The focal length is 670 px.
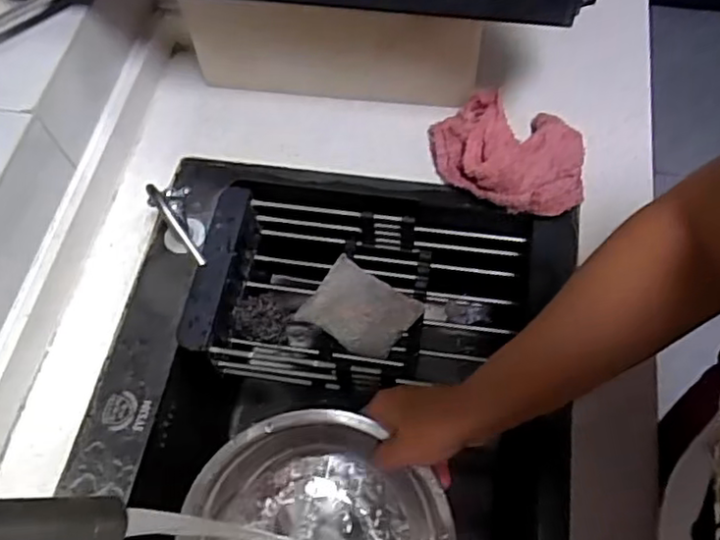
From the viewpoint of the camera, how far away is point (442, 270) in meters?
0.744

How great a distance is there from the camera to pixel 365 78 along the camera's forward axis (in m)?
0.713

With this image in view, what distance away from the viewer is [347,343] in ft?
2.314

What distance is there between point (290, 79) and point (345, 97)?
0.213ft

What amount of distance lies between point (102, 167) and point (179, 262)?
148 mm

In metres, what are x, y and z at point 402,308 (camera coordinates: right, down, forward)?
(0.045, 0.042, 0.719)

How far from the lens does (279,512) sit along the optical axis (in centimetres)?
55.8

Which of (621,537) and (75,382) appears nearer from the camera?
(621,537)

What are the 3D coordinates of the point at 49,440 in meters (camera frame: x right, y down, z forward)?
(-0.277, 0.152, 0.599)

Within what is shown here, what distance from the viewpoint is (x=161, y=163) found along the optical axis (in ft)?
2.426

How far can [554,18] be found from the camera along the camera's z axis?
55.7 cm

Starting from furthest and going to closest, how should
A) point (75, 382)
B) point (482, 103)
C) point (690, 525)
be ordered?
point (482, 103) > point (75, 382) > point (690, 525)

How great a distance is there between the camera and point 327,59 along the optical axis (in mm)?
701

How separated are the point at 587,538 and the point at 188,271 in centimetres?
44.3

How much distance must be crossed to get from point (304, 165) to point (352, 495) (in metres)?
0.348

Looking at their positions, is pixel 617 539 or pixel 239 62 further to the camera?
pixel 239 62

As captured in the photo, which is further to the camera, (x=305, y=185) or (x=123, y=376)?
(x=305, y=185)

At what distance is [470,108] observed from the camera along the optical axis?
2.322 ft

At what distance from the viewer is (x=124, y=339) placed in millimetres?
641

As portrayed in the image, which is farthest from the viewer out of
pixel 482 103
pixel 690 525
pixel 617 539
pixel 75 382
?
pixel 482 103

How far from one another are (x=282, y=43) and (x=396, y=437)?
425mm

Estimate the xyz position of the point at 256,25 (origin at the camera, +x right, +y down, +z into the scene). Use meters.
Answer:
(-0.105, -0.249, 0.679)

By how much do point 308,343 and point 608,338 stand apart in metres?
0.338
